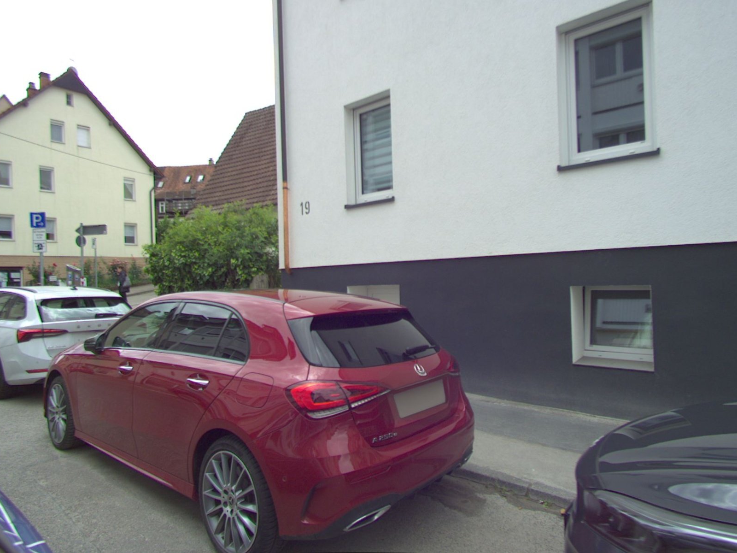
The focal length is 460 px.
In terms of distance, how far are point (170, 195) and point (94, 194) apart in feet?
59.0

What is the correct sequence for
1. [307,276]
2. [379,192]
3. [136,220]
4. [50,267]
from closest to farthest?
[379,192] < [307,276] < [50,267] < [136,220]

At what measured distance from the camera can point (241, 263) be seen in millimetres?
8419

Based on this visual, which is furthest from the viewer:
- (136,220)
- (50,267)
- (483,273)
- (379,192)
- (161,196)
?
(161,196)

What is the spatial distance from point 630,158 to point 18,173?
3246 centimetres

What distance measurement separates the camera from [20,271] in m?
26.8

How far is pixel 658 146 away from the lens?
4.16 metres

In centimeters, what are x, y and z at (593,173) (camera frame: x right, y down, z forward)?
(220, -98, 452)

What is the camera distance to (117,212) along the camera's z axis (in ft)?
101

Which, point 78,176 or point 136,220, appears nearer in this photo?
point 78,176

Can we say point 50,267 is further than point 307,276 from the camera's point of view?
Yes

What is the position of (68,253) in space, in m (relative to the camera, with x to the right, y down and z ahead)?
(-18.81, -1.38, 28.56)

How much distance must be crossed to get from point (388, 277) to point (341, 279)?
0.87m

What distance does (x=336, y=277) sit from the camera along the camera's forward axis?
6.76m

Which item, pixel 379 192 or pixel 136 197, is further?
pixel 136 197

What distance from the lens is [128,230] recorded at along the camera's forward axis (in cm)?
3171

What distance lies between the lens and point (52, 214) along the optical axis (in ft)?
91.7

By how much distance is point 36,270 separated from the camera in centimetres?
2732

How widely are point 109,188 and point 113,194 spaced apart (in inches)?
16.9

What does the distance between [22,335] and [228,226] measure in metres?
4.35

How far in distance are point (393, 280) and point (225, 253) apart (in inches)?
161

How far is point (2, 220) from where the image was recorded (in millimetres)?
26229

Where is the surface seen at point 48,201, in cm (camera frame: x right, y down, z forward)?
(-1955, -445, 2784)
